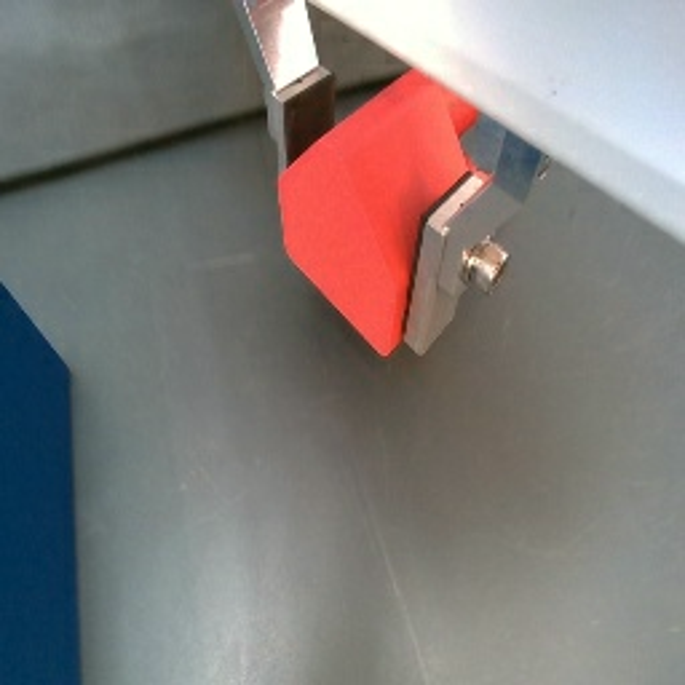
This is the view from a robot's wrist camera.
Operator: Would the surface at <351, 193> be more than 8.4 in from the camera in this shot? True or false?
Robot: false
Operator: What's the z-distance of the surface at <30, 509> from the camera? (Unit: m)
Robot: About 0.12 m.
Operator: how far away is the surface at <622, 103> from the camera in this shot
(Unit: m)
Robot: 0.06 m from the camera.
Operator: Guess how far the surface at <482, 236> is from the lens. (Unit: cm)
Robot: 11 cm from the camera.
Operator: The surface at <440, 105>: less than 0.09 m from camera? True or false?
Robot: false
